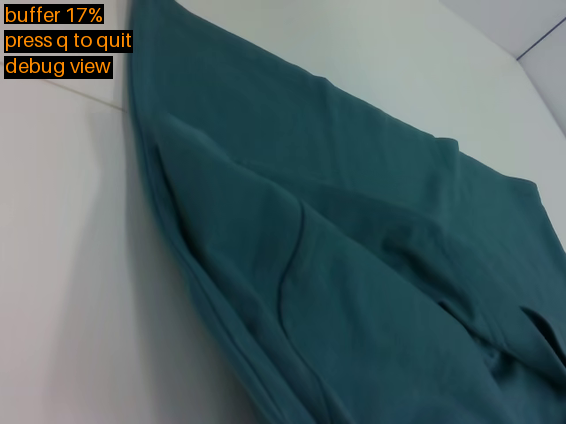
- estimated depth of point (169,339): 24.7 cm
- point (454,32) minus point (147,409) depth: 65.9 cm
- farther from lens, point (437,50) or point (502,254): point (437,50)
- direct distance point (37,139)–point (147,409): 14.0 cm
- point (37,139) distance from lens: 26.5 cm
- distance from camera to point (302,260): 31.7 cm
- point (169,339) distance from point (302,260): 10.0 cm
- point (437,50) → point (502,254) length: 37.6 cm
